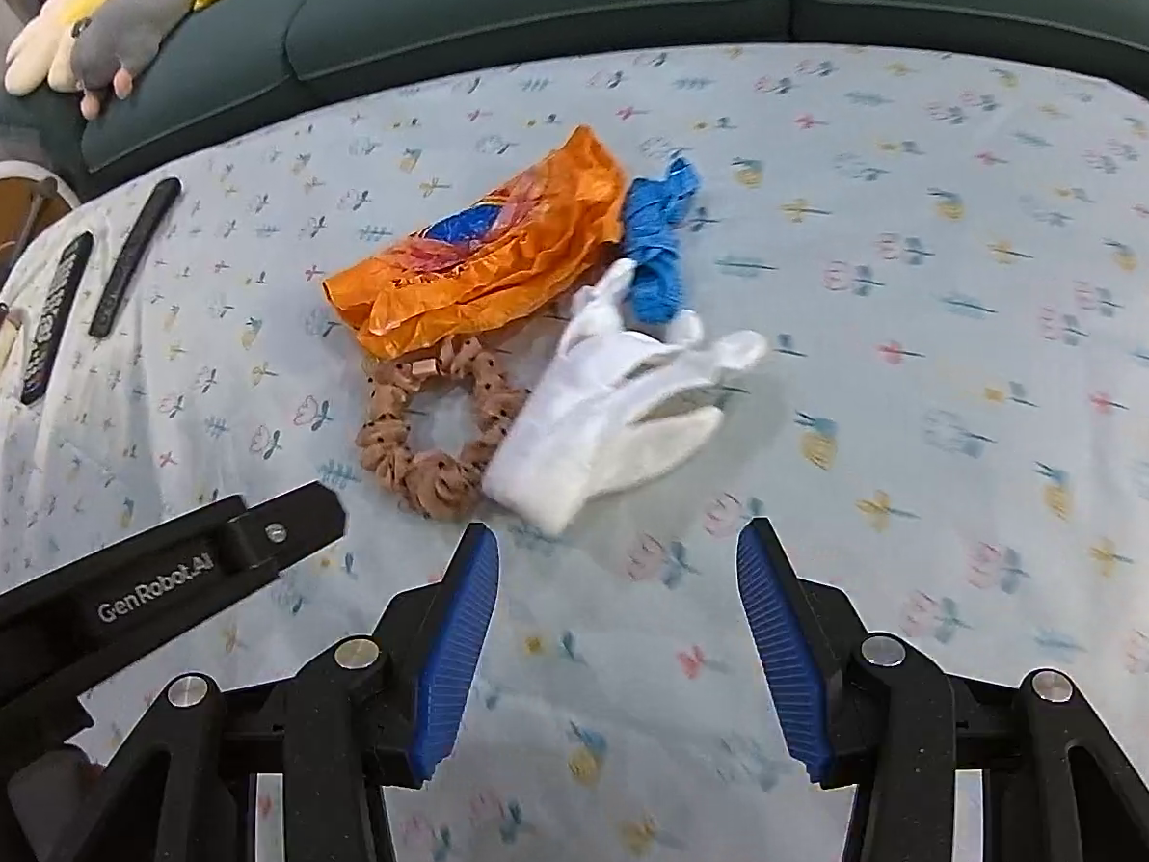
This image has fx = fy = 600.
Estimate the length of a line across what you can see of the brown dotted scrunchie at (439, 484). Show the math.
True span ≈ 6.8 cm
Edge pixels: (396, 491), (472, 338)
Apparent span = √((472 - 396)² + (491 - 338)²) = 171 px
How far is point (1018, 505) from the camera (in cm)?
17.8
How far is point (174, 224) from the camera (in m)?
0.37
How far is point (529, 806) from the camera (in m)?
0.17
